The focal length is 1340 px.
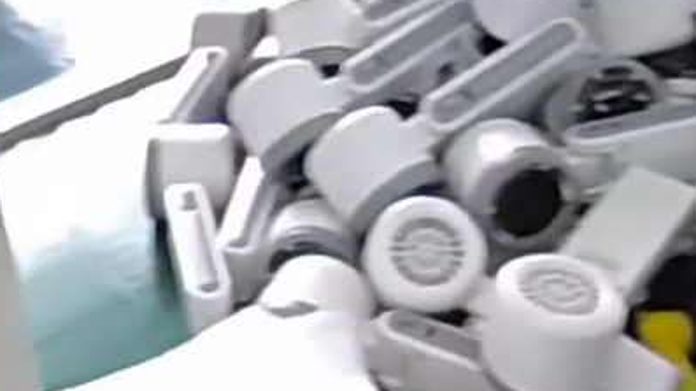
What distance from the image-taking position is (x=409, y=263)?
682mm

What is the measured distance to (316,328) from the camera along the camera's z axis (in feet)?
2.055

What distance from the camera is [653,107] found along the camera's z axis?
75.5 centimetres

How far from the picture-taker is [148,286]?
2.607ft

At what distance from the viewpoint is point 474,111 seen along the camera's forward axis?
0.726m

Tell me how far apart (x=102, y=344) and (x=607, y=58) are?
34.0 cm

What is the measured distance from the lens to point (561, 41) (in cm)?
73.4

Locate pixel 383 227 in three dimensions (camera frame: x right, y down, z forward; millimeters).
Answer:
(18, 16, 687)

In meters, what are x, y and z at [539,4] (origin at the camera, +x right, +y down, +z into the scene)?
(0.109, -0.110, 0.775)

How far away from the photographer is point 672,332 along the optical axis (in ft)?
2.342

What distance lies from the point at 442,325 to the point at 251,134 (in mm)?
192

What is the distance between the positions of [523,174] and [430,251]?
6.8 centimetres

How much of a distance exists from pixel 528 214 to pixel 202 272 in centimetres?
17.7

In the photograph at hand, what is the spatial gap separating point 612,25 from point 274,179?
0.710 ft

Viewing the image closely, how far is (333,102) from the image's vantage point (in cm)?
78.0

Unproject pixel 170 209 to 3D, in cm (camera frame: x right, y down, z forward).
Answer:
(-10.3, 0.8, 77.3)

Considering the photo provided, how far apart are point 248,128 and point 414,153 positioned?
0.119 m

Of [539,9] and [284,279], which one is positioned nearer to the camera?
[284,279]

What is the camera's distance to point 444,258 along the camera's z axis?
68.0 centimetres

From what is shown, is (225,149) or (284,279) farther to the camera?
(225,149)
